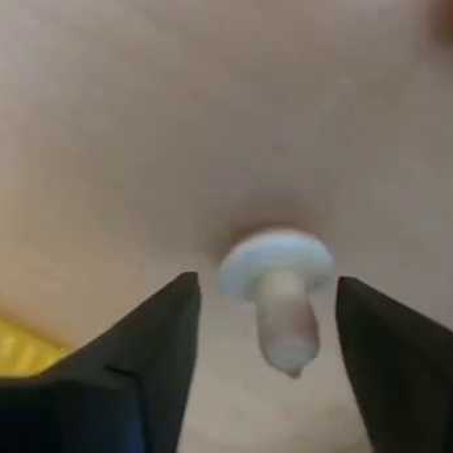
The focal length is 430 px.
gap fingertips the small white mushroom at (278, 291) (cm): 0.7
